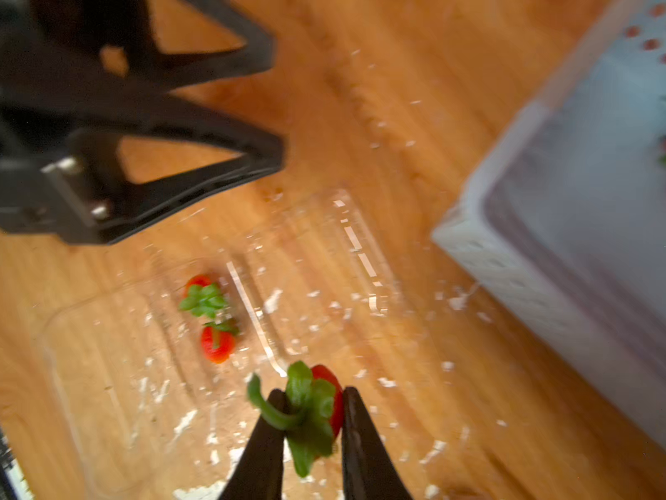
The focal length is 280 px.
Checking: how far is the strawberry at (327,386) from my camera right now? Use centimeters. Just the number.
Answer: 8.3
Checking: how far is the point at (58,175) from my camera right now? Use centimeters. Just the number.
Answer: 8.0
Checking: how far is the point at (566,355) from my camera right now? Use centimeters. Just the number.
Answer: 19.7
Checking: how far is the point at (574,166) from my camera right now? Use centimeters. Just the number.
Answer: 22.3
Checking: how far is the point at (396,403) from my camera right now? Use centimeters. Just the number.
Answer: 20.8
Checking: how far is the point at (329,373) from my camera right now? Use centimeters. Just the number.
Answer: 9.1
